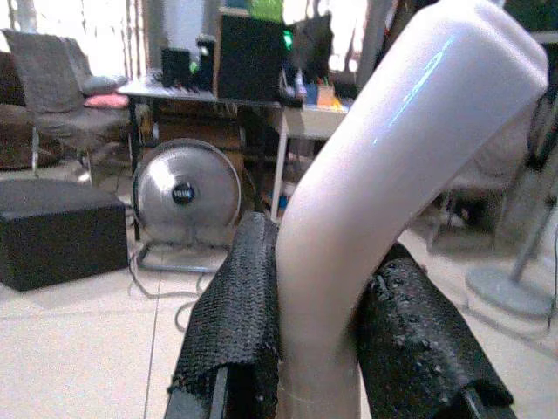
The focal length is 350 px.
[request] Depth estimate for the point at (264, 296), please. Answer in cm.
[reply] 6.3 centimetres
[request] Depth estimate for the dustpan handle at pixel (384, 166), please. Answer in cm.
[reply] 6.2 centimetres
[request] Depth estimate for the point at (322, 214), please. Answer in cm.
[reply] 6.5 centimetres
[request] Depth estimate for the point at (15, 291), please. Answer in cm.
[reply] 114.3 centimetres
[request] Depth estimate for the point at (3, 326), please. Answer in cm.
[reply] 101.8 centimetres
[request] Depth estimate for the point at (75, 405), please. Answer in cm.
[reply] 85.8 centimetres
